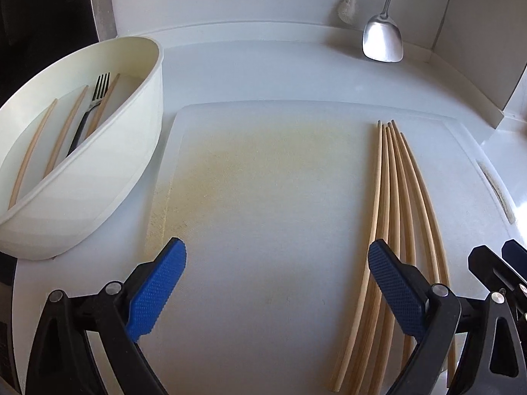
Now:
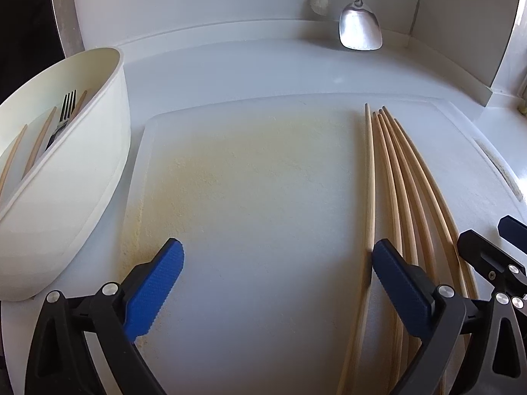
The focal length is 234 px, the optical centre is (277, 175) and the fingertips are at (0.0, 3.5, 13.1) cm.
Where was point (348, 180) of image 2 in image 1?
[353, 184]
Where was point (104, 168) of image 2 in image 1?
[139, 149]
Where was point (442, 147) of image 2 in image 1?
[444, 165]
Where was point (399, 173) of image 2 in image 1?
[396, 185]
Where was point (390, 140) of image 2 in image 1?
[393, 153]
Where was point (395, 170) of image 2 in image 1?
[393, 182]
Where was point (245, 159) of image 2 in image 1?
[268, 156]
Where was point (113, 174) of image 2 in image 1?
[146, 154]
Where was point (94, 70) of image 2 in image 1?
[131, 57]
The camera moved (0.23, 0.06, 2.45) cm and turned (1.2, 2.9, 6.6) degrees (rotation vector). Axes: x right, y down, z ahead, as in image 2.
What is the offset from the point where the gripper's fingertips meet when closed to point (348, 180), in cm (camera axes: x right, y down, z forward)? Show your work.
In image 1: (353, 184)
Lens distortion: small
Corrected for the turn = (353, 184) rotated by (-1.2, -2.9, -6.6) degrees = (341, 181)
Shift in x = 341 - 348 = -7 px, too small to triangulate
Estimated depth: about 15.1 cm
Right of the camera = (x - centre x) * depth / focal length = (348 - 277) * 15.1 / 234 = 4.6 cm
Down from the camera = (y - centre y) * depth / focal length = (180 - 175) * 15.1 / 234 = 0.3 cm
From the fingertips = (right, down, depth) - fingertips = (4.6, 0.3, 15.1) - (0.0, 3.5, 13.1) = (4.6, -3.2, 2.0) cm
Between the fingers? no
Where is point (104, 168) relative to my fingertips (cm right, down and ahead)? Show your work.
In image 1: (139, 149)
Lens distortion: too large to triangulate
Estimated depth: about 11.9 cm
Right of the camera: about -11.1 cm
Down from the camera: about -0.4 cm
From the fingertips = (right, down, depth) - fingertips = (-11.1, -0.4, 11.9) - (0.0, 3.5, 13.1) = (-11.1, -3.9, -1.2) cm
Between the fingers? no
